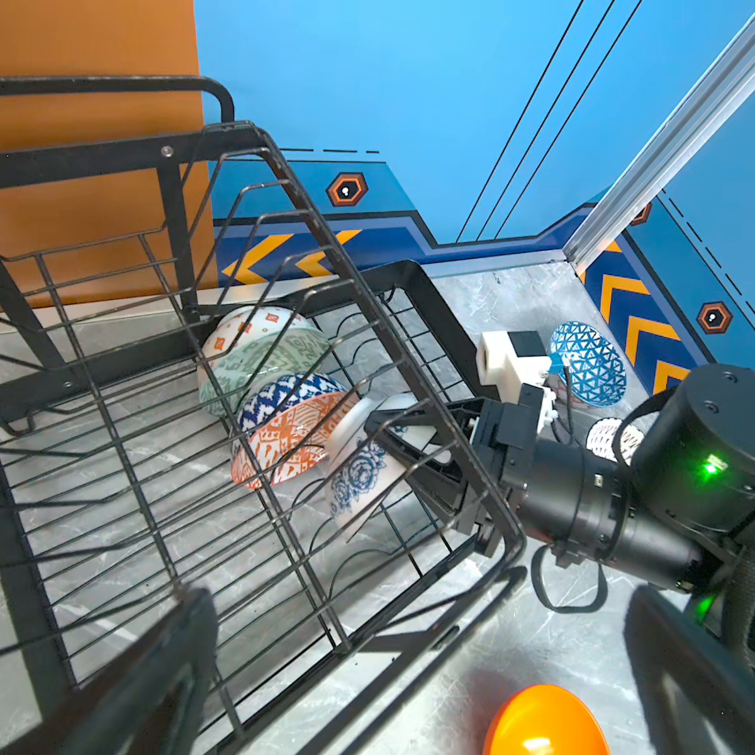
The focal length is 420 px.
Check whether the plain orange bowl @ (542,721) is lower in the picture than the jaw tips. Yes.
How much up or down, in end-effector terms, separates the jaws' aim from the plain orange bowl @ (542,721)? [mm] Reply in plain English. To bring the jaws onto the plain orange bowl @ (542,721) vertically in the wrist view, the gripper should travel 319 mm down.
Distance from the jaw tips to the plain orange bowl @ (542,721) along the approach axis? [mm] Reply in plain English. In the pointing direction, the distance still to close between the jaws and the plain orange bowl @ (542,721) is 132 mm.
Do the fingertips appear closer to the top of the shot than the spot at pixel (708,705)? Yes.
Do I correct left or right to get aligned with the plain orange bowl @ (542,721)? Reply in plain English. For alignment with the plain orange bowl @ (542,721), the direction of travel is right.
